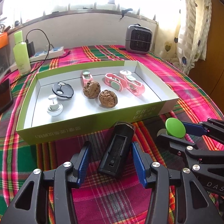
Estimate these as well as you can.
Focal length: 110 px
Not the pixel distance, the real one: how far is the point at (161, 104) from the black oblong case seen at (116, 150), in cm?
9.2cm
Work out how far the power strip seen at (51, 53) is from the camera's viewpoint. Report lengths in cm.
31.5cm
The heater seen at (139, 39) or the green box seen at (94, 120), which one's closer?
the green box
